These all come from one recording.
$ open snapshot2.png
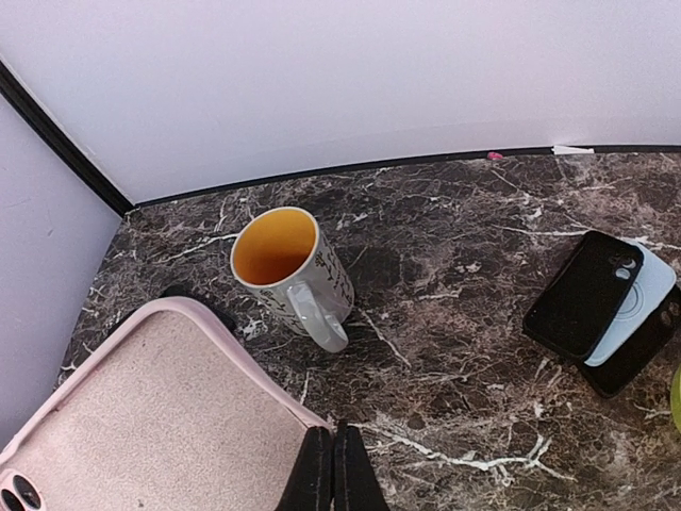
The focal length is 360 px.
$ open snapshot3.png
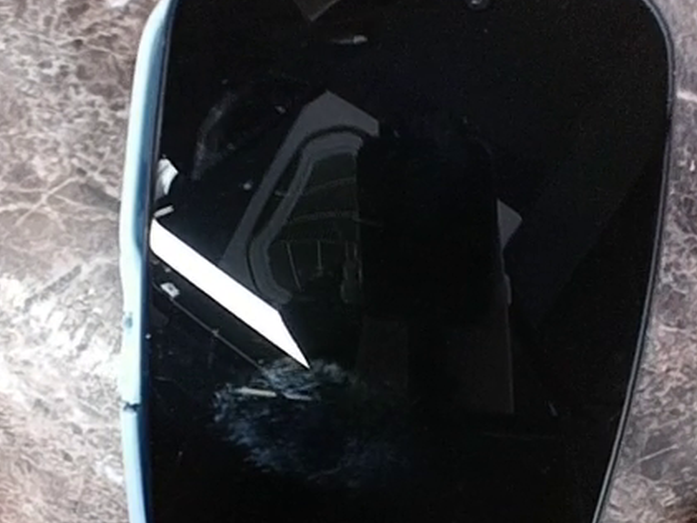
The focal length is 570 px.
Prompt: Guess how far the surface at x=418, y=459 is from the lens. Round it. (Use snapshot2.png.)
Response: The depth is 29 cm.

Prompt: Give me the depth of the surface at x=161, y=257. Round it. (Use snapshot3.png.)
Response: Estimated at 8 cm.

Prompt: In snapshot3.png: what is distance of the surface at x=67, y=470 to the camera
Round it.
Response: Maybe 9 cm.

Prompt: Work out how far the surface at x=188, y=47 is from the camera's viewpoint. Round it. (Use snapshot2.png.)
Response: Approximately 40 cm.

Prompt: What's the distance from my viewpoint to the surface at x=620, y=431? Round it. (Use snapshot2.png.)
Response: About 23 cm from the camera.

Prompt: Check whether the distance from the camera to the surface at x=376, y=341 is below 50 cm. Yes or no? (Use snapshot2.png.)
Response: yes

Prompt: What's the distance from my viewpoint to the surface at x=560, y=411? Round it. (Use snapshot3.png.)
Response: 8 cm or so.

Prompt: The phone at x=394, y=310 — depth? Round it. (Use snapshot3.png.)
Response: Estimated at 8 cm.

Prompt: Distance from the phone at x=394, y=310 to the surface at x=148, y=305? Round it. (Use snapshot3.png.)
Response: Roughly 4 cm.

